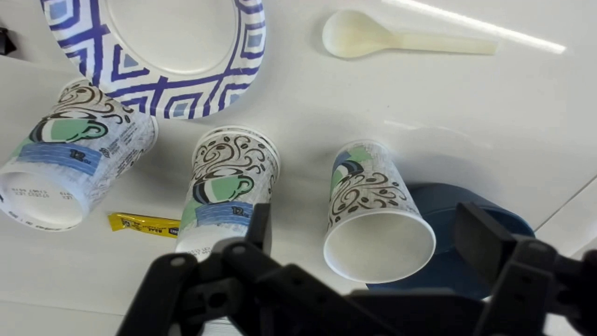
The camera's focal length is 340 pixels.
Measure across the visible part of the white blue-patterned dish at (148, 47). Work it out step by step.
True span ≈ 14.4 cm
Opposite edges: (70, 59), (261, 59)
Apparent span = 261 - 70 = 191 px
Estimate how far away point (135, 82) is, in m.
0.285
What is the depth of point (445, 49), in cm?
29.1
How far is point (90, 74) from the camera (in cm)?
26.5
